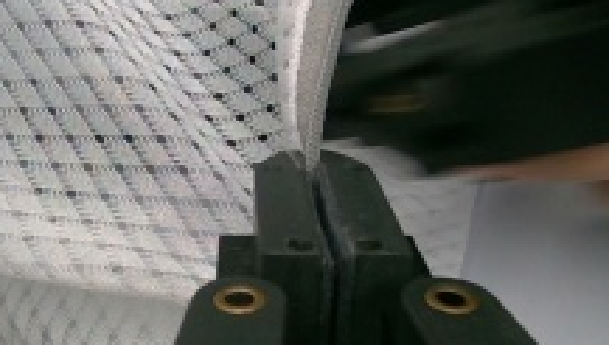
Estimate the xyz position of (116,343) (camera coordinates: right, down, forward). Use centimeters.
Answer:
(-4.2, 3.8, 13.3)

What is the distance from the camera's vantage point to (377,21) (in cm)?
15.9

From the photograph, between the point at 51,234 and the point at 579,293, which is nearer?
the point at 51,234

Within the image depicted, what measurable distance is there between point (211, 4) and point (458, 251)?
10.3cm

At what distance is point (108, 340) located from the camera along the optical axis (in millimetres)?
133

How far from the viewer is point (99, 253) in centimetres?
12.1

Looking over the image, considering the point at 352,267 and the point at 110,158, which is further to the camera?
the point at 110,158

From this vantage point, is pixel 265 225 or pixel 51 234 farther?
pixel 51 234

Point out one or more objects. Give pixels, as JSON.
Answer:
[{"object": "white mesh bag", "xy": [29, 71]}]

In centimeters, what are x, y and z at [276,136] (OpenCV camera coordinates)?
(-0.6, -0.8, 13.1)

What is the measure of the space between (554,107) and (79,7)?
0.10 m

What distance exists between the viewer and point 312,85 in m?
0.12

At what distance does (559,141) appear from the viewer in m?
0.13

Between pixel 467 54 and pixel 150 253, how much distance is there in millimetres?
77

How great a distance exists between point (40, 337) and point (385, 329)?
3.70 inches

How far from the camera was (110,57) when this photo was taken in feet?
0.43

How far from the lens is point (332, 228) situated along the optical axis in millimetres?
87

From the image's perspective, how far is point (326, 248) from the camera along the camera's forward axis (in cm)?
8.4
